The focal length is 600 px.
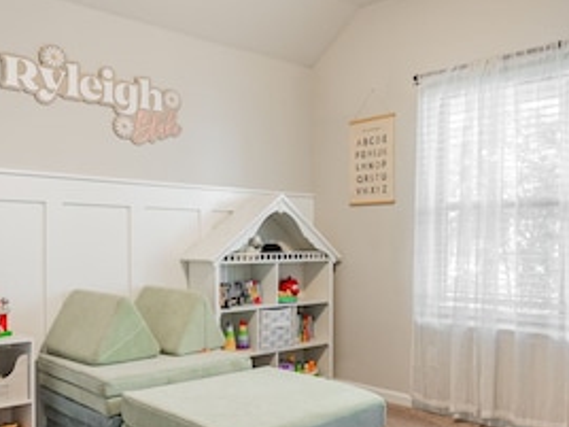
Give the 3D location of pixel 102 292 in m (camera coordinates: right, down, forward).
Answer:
(-1.06, 0.48, 3.67)

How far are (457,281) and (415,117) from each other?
3.77 ft

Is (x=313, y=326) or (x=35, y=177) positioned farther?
(x=313, y=326)

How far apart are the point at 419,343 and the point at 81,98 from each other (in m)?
2.58

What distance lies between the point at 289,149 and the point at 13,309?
2237 mm

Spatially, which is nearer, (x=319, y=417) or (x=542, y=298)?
(x=319, y=417)

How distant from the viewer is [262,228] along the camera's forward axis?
4.49 m

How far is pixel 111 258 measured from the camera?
3.82 metres

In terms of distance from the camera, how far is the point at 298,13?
4.34 metres

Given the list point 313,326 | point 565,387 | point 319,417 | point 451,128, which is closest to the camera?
point 319,417

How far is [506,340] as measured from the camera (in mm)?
3435

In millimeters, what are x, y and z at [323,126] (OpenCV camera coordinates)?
(332, -666, 4765)

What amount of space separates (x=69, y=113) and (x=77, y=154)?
0.23 metres

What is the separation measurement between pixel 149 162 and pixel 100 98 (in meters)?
0.48

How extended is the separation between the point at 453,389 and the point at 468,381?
11cm

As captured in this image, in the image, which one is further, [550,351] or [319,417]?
[550,351]

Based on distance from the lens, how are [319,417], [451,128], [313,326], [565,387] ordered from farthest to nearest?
1. [313,326]
2. [451,128]
3. [565,387]
4. [319,417]

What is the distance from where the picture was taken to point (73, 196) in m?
3.69

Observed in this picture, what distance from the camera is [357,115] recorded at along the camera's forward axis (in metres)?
4.48

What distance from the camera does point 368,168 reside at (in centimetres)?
434

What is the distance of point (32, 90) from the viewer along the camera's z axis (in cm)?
358

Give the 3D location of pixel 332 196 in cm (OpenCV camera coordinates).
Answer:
(39, -12, 466)

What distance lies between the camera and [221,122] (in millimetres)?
4368
